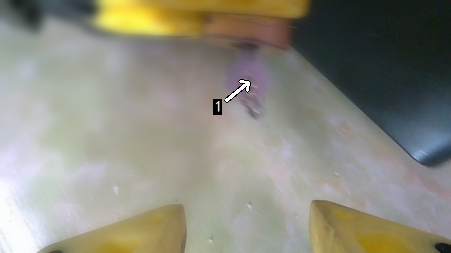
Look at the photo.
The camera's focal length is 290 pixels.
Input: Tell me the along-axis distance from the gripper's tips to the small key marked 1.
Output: The small key marked 1 lies ahead of the gripper tips, along the gripper axis, by 22 mm.
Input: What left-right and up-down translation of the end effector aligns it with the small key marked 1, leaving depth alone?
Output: For the TCP to aim directly at the small key marked 1, the required in-plane correction is 0 mm right and 37 mm up.
